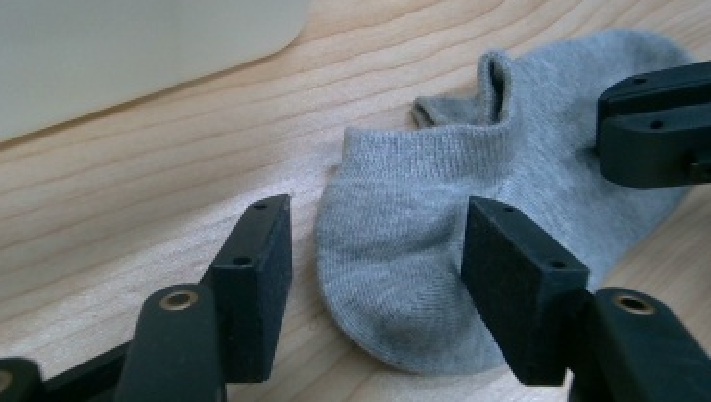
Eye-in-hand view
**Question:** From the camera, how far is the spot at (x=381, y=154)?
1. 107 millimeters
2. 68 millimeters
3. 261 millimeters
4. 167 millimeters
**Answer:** 4

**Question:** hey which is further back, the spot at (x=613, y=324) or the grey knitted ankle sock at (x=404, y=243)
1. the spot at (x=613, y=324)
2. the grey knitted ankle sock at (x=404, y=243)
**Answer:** 2

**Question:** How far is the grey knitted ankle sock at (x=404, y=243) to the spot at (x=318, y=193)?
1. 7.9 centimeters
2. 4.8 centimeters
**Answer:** 2

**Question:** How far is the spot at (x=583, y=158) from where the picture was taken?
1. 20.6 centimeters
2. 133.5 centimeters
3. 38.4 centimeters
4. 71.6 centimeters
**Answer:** 1

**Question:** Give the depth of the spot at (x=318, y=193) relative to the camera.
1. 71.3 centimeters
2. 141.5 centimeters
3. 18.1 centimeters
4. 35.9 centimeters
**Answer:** 3

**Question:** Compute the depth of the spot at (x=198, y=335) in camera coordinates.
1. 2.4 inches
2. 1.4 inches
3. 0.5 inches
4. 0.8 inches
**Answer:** 1

